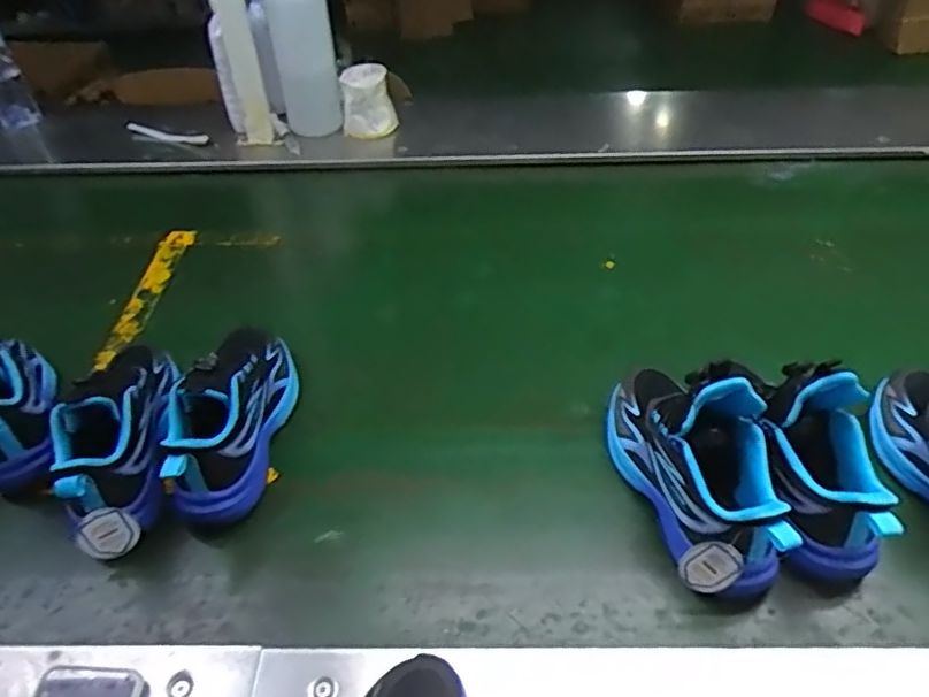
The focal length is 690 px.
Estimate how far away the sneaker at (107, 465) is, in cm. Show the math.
Edge pixels: (130, 345), (101, 560)
True size across the line of sight ≈ 21.1 cm
Apparent size = sqrt((130 - 101)^2 + (560 - 345)^2) = 217 px
Distance from the camera = focal length * true size / apparent size = 690 * 21.1 / 217 = 67.1 cm
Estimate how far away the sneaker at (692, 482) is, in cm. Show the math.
Edge pixels: (665, 374), (724, 597)
True size across the line of sight ≈ 20.2 cm
Apparent size = sqrt((724 - 665)^2 + (597 - 374)^2) = 231 px
Distance from the camera = focal length * true size / apparent size = 690 * 20.2 / 231 = 60.3 cm
